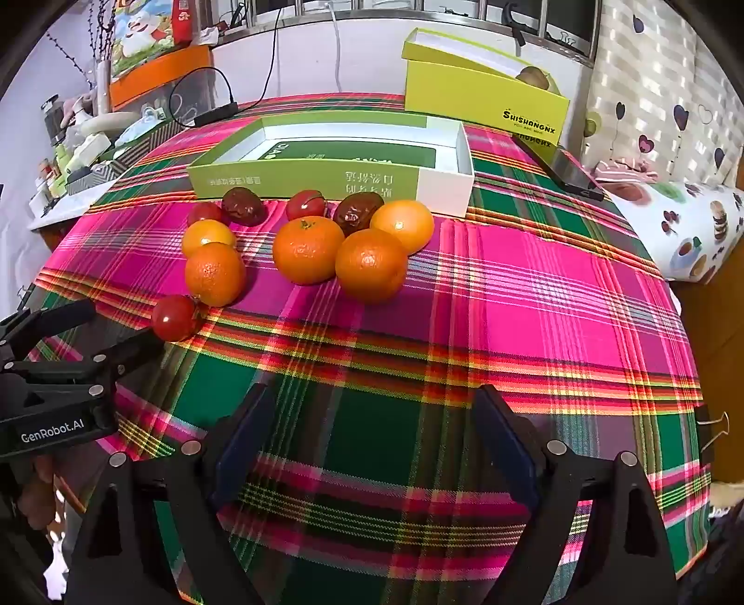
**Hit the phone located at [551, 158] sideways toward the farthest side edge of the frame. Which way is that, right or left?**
left

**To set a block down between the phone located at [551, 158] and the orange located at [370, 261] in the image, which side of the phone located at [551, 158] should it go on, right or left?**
left

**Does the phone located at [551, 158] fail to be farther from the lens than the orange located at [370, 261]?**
no

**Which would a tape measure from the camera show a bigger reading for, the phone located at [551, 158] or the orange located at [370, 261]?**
the phone

